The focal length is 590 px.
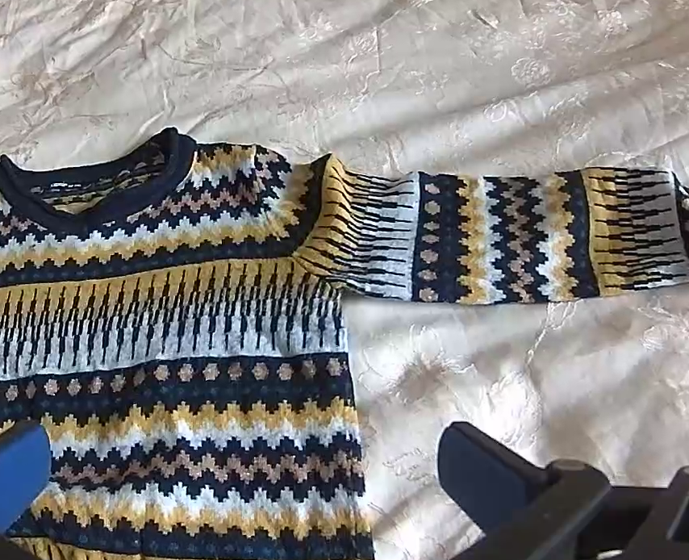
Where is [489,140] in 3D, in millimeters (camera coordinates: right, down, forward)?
(134, -125, 528)

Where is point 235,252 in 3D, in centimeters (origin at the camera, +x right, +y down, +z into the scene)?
(-8.4, -2.1, 46.4)

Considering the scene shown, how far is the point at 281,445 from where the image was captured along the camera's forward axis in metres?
0.38

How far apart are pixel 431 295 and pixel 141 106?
1.151 ft

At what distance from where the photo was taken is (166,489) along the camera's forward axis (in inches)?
13.59

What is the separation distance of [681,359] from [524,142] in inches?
9.27

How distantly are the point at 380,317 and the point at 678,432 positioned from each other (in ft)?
0.78

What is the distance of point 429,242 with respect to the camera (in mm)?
465

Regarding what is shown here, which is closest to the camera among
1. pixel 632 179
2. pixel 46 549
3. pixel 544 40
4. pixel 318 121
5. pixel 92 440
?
pixel 46 549

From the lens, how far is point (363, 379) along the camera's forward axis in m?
0.41

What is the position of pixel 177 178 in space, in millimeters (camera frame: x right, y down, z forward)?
(-143, -88, 500)

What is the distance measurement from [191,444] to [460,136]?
1.157 feet

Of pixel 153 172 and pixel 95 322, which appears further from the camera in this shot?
pixel 153 172

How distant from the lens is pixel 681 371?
392 millimetres

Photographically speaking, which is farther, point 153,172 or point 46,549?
point 153,172

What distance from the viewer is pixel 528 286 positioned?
1.469 ft

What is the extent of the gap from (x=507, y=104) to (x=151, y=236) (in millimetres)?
350

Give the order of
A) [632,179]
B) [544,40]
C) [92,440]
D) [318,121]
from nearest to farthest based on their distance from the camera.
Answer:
[92,440], [632,179], [318,121], [544,40]

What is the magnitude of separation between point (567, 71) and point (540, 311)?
1.060ft

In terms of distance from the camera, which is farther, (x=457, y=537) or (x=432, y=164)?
(x=432, y=164)

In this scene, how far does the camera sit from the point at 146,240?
18.59 inches

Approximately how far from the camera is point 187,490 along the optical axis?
1.150 ft

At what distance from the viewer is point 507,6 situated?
2.265 feet
